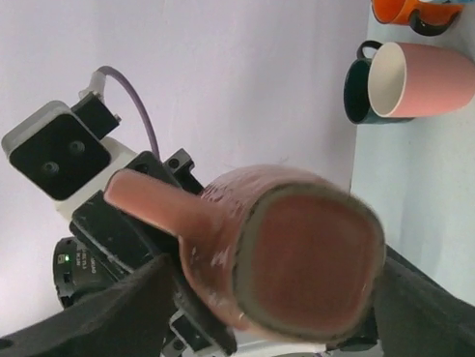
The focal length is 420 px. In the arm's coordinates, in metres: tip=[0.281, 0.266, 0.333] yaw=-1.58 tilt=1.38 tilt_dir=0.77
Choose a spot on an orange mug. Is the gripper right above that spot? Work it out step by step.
Orange mug: at (405, 1)
Spot straight below the gripper: right of the picture
Offset right in the picture ≈ -0.288 m
Offset up in the picture ≈ 0.214 m
Picture right, in the arm's axes = (cos(yaw), sin(yaw)) = (cos(-1.58), sin(-1.58)) = (-0.009, -1.000)
Picture up, in the arm's axes = (-sin(yaw), cos(yaw)) = (1.000, -0.009)
Move = offset right · picture right + offset up · picture up = -0.288 · (-0.009, -1.000) + 0.214 · (1.000, -0.009) = (0.217, 0.286) m
Goal = tip + move = (0.281, 0.266) + (0.217, 0.286) = (0.498, 0.552) m
Distance to move = √(0.217² + 0.286²) = 0.359 m
Lined up (within 0.02 m)? 0.359 ≥ 0.02, so no
